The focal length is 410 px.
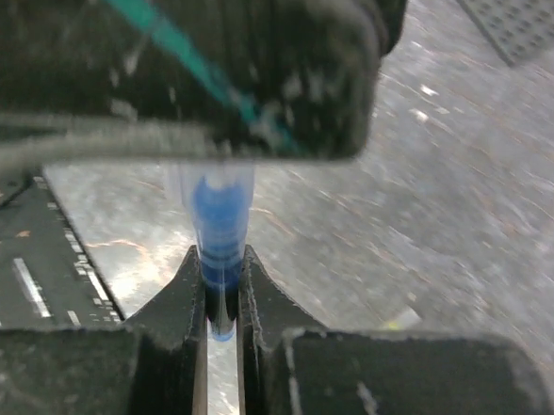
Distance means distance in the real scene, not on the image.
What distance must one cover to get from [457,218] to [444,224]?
0.038 ft

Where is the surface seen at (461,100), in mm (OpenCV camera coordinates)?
(160, -94, 377)

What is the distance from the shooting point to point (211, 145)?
0.131ft

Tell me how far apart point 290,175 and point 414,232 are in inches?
4.62

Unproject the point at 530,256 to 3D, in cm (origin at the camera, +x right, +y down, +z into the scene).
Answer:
(20.2, 3.9, 35.1)

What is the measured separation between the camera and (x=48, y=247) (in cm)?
39.3

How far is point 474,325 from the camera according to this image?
346mm

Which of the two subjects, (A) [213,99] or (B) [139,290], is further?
(B) [139,290]

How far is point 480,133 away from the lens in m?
0.371

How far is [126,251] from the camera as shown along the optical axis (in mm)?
386

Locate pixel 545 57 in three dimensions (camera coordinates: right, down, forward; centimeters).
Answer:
(22.8, -12.9, 37.6)

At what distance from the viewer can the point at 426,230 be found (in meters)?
0.362

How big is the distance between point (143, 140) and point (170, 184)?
36.2 cm

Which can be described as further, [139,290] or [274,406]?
[139,290]

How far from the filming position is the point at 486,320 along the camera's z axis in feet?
1.134

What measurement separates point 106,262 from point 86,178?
0.300 ft

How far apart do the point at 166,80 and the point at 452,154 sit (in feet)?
1.217

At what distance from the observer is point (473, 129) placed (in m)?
0.372

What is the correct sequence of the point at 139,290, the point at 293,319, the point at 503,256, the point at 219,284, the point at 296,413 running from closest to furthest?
the point at 296,413 < the point at 293,319 < the point at 219,284 < the point at 503,256 < the point at 139,290

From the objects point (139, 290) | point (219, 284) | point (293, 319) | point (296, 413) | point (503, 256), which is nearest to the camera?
point (296, 413)

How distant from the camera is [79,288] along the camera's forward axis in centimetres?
38.3

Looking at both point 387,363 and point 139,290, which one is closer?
point 387,363

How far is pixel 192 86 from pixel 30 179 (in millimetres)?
452
